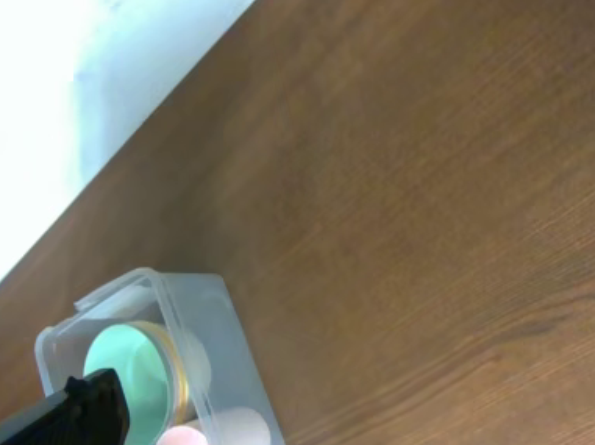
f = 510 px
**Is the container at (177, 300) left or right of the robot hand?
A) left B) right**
A

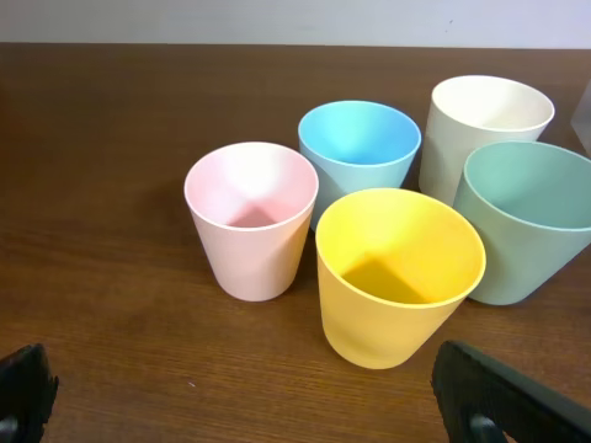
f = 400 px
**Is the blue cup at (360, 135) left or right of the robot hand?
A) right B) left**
A

